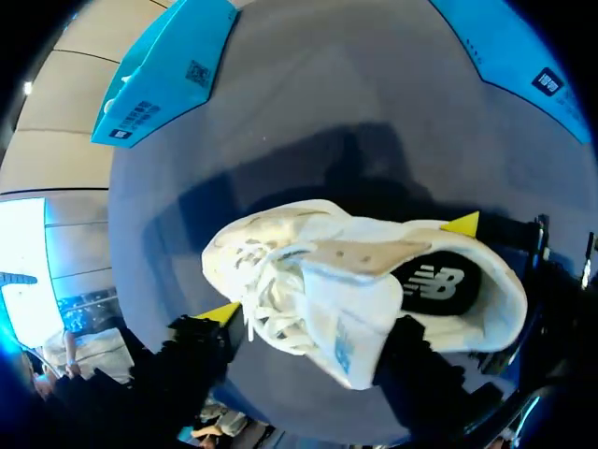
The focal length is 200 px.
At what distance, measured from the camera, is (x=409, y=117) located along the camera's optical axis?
0.517ft

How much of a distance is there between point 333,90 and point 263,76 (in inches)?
4.27

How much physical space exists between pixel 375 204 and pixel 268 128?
5.92 inches

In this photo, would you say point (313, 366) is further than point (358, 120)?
Yes

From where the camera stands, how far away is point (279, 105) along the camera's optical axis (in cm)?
20.8

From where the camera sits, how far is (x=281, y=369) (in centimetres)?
23.7

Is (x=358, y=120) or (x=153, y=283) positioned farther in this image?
(x=153, y=283)

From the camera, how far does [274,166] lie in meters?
0.216

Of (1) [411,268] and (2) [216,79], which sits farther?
(2) [216,79]

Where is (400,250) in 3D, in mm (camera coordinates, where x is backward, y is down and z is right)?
(-89, 11, 51)

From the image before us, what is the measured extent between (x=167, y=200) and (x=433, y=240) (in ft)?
1.221

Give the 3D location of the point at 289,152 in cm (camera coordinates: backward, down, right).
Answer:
(-20.8, -8.5, -0.9)

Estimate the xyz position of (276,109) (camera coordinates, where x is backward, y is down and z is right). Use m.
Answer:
(-0.210, -0.145, -0.026)

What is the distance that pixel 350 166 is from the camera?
18.6cm

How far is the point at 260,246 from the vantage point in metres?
0.154

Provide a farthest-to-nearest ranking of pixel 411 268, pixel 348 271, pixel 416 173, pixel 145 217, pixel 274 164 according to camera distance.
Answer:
pixel 145 217, pixel 274 164, pixel 416 173, pixel 411 268, pixel 348 271

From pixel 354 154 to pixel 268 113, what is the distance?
4.70 inches

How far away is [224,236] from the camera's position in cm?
17.5

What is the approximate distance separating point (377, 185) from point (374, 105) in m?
0.090

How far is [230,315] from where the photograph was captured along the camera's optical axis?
0.093m

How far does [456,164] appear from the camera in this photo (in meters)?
0.145

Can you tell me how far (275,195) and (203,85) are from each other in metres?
0.229

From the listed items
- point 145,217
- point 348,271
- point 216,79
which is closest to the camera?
point 348,271
